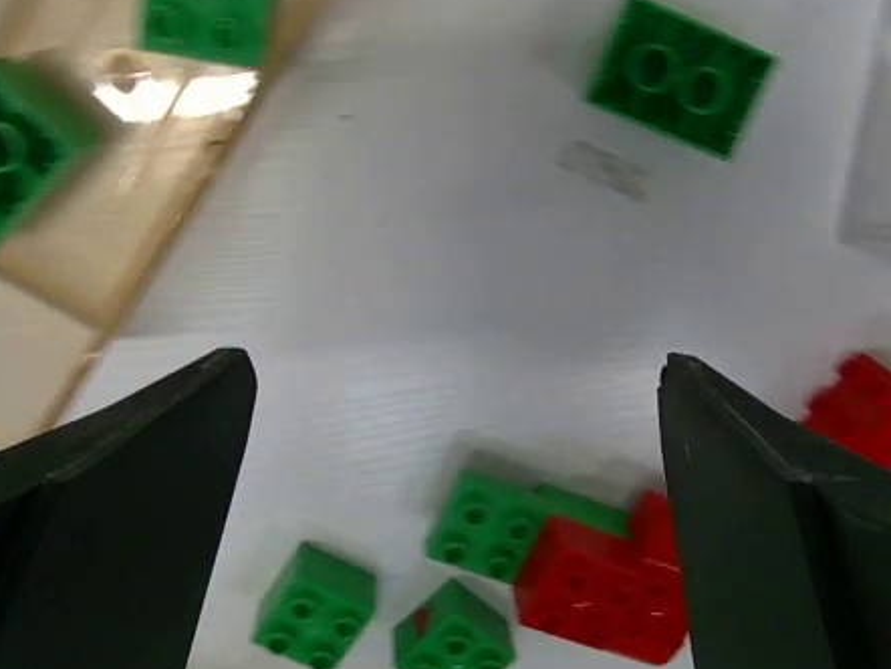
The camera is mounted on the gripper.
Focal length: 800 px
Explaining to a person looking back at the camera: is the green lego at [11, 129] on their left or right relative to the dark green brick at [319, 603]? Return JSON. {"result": "right"}
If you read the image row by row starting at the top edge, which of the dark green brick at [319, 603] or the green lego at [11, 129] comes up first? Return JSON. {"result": "the green lego"}
